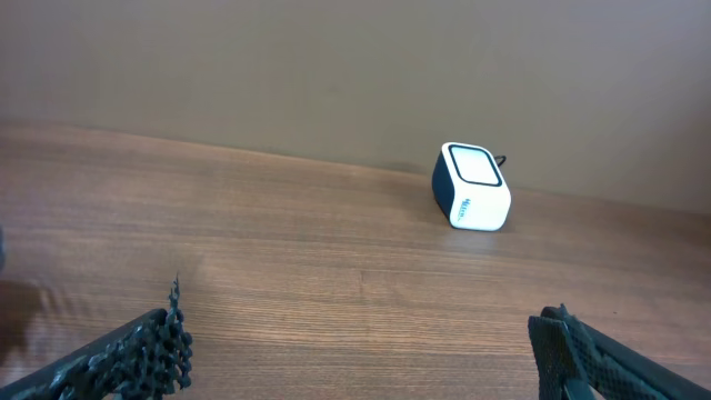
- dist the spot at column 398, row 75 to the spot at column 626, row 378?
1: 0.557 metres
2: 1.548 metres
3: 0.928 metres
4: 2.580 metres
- 1
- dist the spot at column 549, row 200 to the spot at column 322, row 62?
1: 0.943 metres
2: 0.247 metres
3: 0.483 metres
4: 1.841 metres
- 3
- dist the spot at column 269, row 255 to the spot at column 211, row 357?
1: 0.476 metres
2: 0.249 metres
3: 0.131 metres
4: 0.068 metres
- 3
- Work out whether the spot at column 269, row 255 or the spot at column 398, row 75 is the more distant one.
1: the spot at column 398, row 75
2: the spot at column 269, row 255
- 1
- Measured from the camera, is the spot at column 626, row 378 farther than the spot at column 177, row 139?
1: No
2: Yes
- 1
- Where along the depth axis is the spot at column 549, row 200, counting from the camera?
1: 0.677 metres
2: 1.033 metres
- 1
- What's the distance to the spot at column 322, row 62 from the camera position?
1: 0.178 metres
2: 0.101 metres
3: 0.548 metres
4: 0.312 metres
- 3
